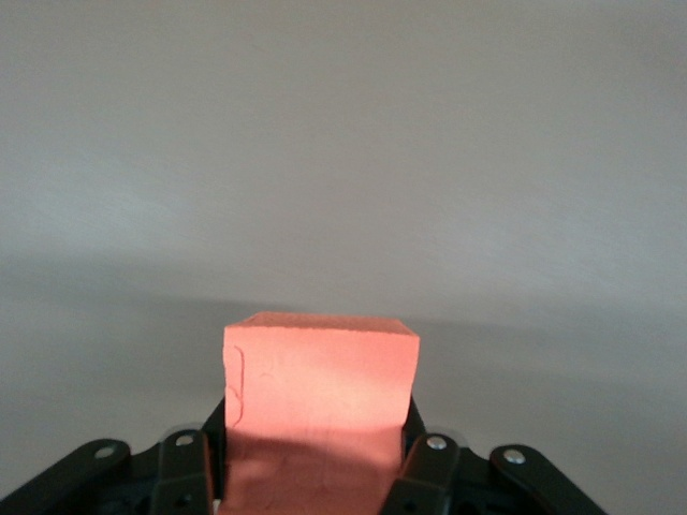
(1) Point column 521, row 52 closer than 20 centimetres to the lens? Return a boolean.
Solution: False
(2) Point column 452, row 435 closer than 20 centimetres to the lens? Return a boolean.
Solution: False
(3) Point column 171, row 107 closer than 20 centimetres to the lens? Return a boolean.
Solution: False
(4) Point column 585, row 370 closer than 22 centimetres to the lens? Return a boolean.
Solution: False
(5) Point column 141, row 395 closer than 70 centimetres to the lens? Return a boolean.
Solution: True
